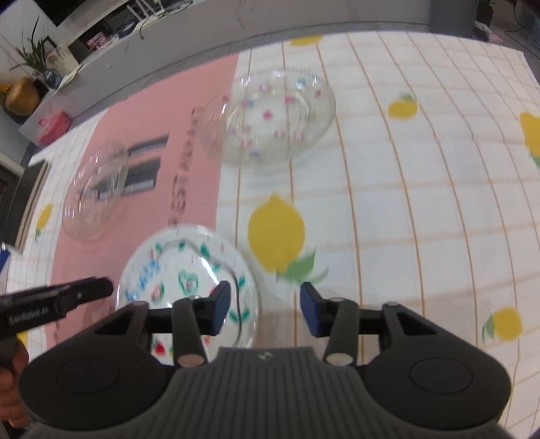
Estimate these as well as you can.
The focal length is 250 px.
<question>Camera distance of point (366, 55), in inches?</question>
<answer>10 in.</answer>
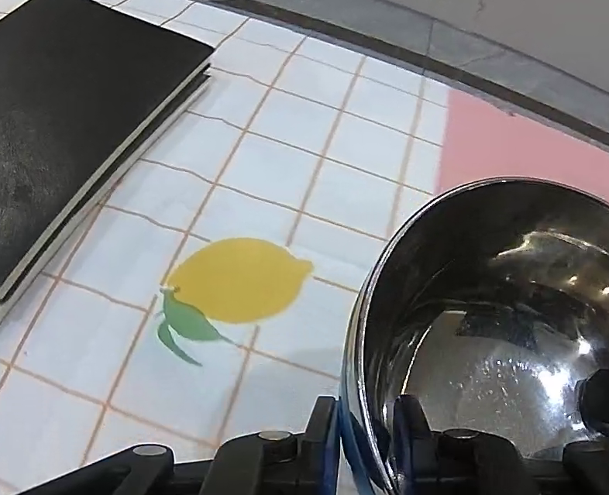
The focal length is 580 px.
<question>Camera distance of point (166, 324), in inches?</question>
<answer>10 in.</answer>
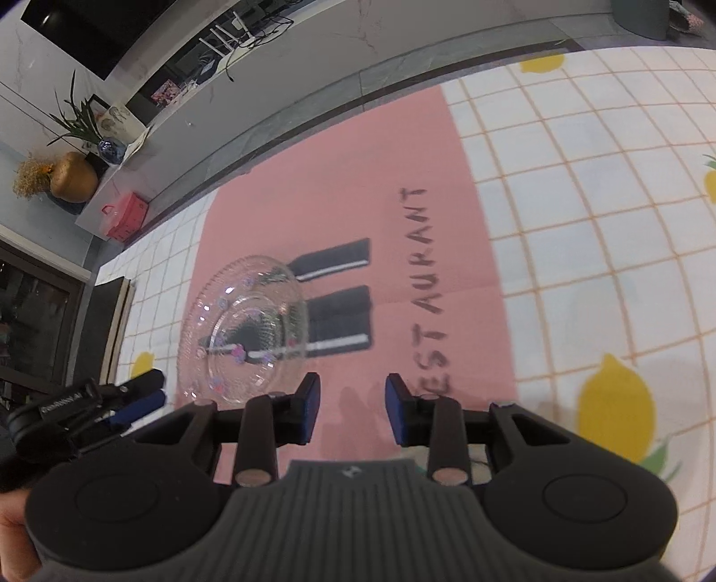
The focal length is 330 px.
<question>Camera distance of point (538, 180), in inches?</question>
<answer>7 in.</answer>
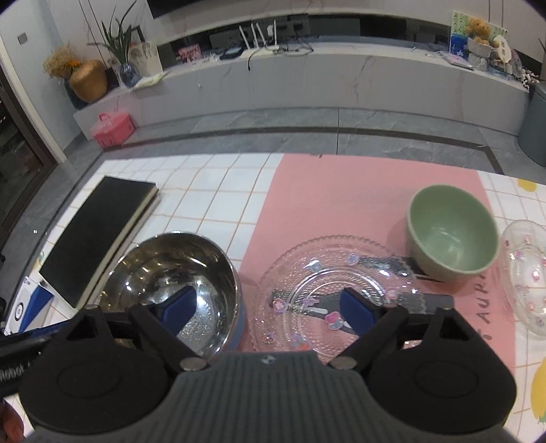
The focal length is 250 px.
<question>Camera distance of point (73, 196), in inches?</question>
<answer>50 in.</answer>
